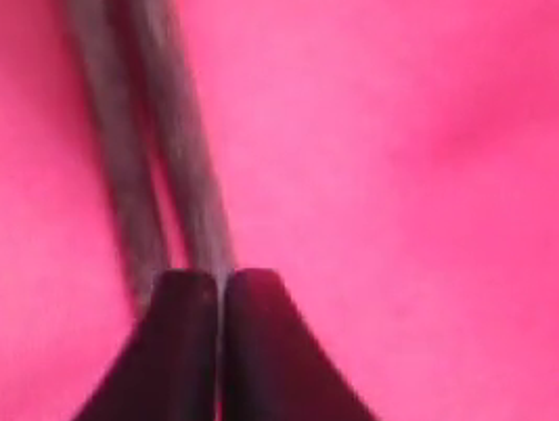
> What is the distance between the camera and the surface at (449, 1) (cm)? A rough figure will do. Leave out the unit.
14
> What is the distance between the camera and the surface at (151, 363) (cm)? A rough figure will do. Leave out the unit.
10
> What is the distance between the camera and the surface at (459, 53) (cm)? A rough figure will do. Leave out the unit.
14
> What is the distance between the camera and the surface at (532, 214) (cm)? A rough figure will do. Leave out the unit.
15
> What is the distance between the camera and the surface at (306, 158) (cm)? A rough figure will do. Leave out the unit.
14
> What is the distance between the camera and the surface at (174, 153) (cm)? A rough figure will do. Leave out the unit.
14
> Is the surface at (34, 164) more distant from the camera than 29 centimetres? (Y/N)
N.
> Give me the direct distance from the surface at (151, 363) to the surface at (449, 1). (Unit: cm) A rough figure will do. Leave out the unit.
7
